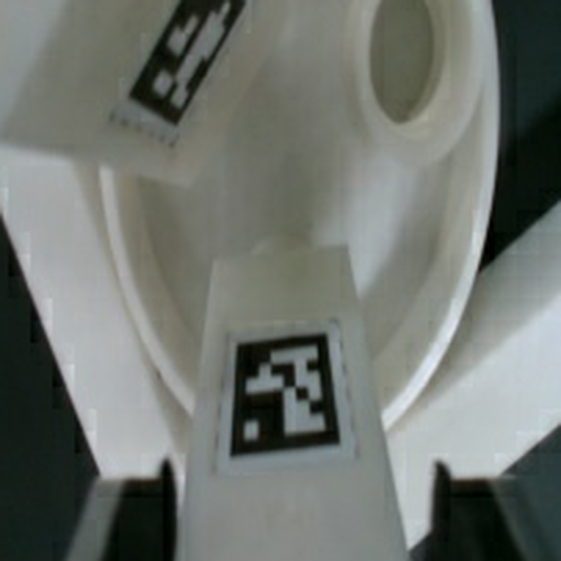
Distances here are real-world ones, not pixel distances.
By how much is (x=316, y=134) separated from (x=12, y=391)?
115 millimetres

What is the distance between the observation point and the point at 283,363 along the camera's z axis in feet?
0.285

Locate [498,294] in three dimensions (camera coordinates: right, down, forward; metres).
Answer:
(0.063, 0.002, 0.126)

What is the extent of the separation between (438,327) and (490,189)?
0.023m

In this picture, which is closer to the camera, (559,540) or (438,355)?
(438,355)

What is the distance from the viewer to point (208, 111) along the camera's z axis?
95 mm

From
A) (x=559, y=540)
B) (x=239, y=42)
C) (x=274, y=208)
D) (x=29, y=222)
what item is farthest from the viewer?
(x=559, y=540)

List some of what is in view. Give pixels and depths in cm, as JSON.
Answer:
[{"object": "seat", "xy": [158, 272], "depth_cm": 12.6}]

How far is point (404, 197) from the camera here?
0.131m

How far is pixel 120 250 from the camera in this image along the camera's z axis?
11.2 cm

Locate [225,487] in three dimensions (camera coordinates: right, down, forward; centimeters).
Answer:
(-0.9, 1.9, 7.2)

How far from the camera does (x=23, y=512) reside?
157 millimetres

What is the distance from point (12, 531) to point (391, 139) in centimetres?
15.1

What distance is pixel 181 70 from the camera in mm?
74

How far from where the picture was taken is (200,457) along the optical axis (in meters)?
0.075

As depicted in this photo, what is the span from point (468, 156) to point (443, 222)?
0.039 feet

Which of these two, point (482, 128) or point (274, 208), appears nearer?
point (482, 128)

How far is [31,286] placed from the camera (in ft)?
0.373
